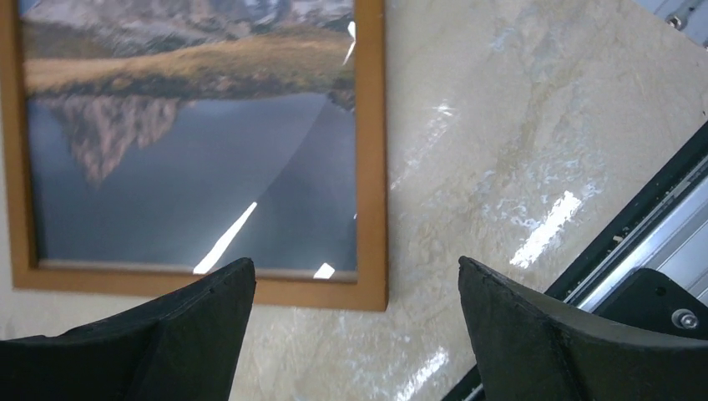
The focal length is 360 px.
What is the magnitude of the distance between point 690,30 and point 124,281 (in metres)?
0.451

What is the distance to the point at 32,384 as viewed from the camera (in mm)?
50

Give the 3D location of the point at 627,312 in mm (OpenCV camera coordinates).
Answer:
(180, 72, 241)

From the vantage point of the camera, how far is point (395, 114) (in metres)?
0.264

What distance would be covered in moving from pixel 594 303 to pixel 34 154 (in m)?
0.472

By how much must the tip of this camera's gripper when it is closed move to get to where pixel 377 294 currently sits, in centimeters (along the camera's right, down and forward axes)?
(1.4, 3.6, 10.7)

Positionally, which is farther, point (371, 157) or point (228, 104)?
point (228, 104)

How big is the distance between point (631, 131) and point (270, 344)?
304 millimetres

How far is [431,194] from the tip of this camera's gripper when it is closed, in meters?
0.130

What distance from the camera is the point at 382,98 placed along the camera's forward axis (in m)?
0.251

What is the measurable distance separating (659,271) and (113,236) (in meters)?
0.416

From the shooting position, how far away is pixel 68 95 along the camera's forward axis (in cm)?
31.2

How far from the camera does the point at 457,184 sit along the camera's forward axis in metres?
0.258

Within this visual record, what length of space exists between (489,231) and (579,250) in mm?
60

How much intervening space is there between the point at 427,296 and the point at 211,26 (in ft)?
0.884

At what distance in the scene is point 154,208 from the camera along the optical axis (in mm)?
298

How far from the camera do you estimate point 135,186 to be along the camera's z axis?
301 mm

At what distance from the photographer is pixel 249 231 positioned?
282 millimetres

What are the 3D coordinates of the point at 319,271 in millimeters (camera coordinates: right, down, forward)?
(-31, 50, 273)

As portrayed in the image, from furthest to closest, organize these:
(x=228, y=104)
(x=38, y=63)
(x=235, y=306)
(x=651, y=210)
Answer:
(x=38, y=63)
(x=228, y=104)
(x=651, y=210)
(x=235, y=306)

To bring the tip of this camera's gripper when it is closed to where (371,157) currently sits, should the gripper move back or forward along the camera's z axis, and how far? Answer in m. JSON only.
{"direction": "forward", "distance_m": 0.108}

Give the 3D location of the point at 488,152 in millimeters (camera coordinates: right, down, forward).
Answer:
(89, -37, 253)

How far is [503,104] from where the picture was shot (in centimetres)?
24.9

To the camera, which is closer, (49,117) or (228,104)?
(228,104)

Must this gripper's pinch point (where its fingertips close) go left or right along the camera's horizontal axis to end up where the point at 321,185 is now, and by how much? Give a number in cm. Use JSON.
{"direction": "left", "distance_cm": 2.8}

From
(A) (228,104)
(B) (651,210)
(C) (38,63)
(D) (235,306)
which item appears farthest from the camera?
(C) (38,63)
